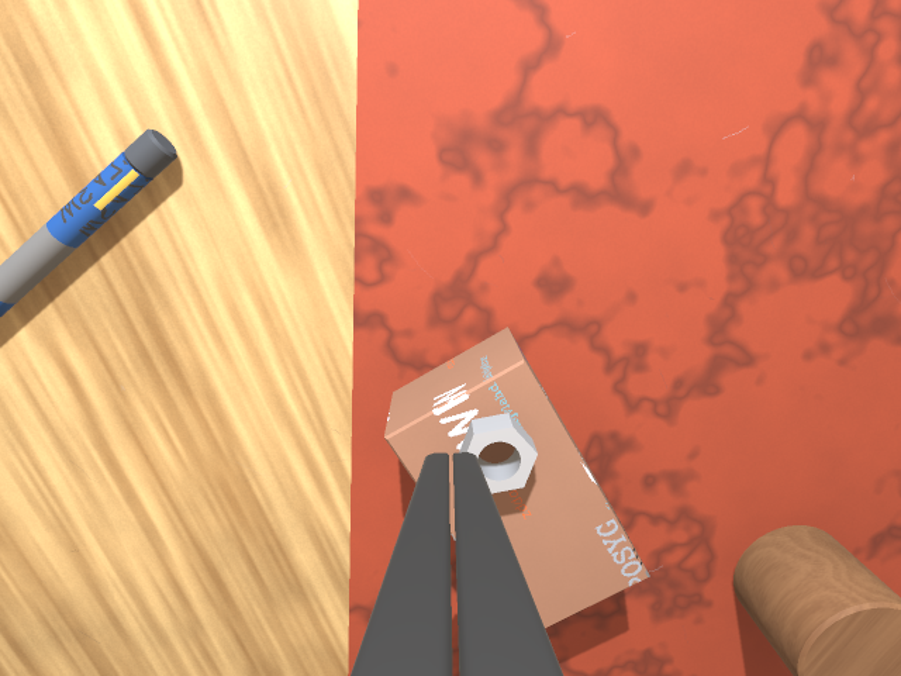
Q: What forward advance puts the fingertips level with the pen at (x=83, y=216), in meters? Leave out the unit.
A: 0.064
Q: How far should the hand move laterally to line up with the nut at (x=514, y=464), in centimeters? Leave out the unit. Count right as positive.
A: 1.9
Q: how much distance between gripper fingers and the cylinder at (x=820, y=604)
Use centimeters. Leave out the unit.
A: 15.1
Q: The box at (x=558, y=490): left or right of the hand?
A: right
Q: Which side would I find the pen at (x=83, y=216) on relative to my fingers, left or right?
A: left
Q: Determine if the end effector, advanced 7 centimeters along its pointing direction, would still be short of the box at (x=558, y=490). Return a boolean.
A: False
